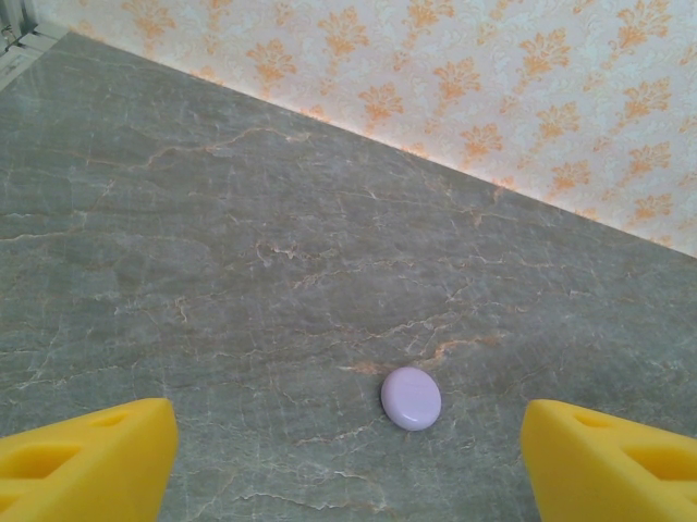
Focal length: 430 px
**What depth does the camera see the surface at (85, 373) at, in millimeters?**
The camera is separated from the surface at (85, 373) by 284 millimeters.

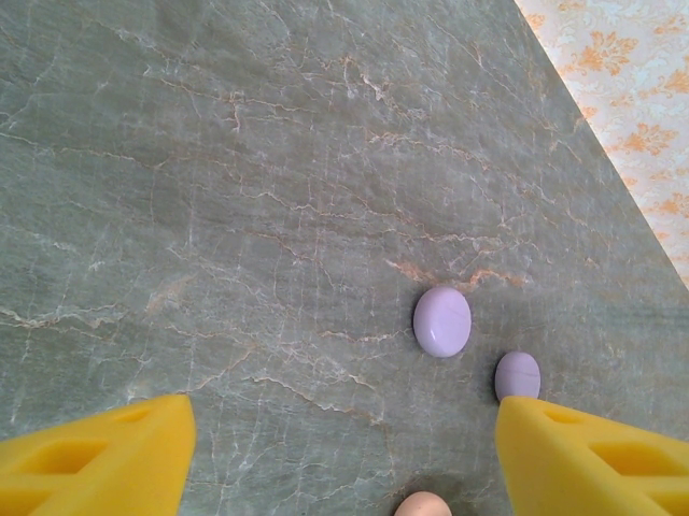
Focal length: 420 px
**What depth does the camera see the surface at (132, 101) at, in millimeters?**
The camera is separated from the surface at (132, 101) by 194 millimeters.

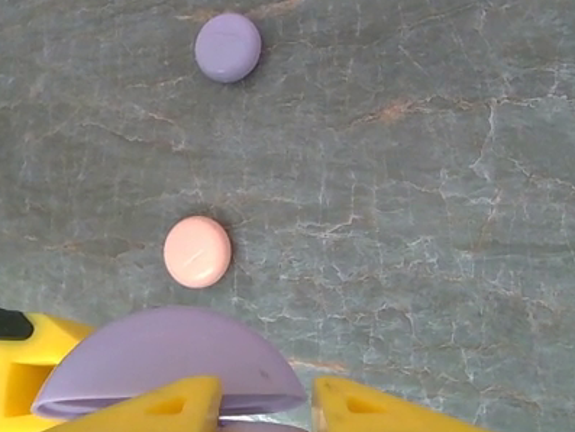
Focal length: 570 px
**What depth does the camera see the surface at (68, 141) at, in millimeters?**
The camera is separated from the surface at (68, 141) by 458 millimeters.

